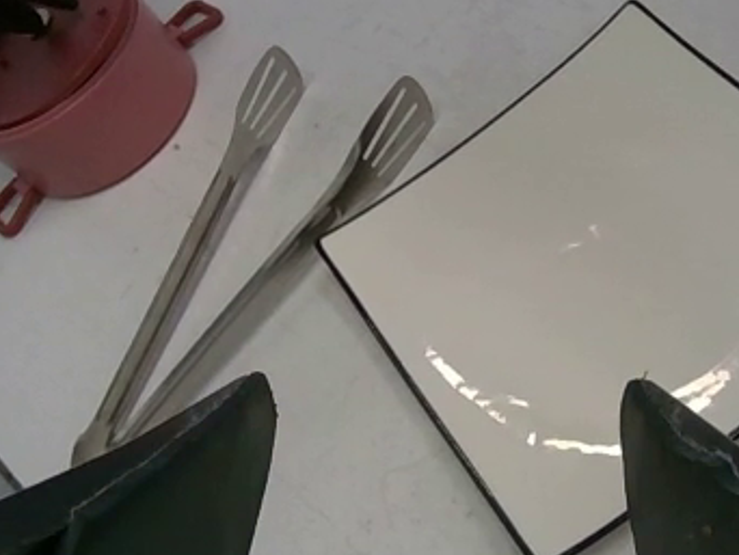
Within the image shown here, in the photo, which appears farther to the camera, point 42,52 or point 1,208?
point 1,208

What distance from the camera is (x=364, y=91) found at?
53.3 centimetres

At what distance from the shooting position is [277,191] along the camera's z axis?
0.520 meters

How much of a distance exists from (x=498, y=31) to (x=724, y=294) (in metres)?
0.238

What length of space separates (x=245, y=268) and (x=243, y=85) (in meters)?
0.153

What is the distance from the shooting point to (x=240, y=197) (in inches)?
20.86

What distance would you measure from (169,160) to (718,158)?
1.157 ft

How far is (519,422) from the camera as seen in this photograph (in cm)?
35.7

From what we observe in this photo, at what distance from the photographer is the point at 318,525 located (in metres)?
0.392

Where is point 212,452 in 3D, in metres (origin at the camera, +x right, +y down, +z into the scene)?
(-0.021, 0.024, 0.120)

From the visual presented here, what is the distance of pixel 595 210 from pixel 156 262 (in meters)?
0.272

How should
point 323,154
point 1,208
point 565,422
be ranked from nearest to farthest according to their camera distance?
point 565,422 < point 323,154 < point 1,208

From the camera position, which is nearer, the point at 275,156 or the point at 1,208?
the point at 275,156

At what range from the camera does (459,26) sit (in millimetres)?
527

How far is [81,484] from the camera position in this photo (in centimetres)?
9.9

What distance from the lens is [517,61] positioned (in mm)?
491

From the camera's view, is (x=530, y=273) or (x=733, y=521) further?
(x=530, y=273)

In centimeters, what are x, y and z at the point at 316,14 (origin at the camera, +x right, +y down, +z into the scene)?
(-3.5, -18.0, 59.4)

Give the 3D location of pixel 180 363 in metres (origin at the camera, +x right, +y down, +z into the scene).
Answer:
(-0.102, 0.048, 0.477)

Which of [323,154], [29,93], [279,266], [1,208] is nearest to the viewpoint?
[279,266]

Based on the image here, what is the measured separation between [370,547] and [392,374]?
8.4cm

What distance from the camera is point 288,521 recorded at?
39.9 cm

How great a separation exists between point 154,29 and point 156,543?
1.683 feet
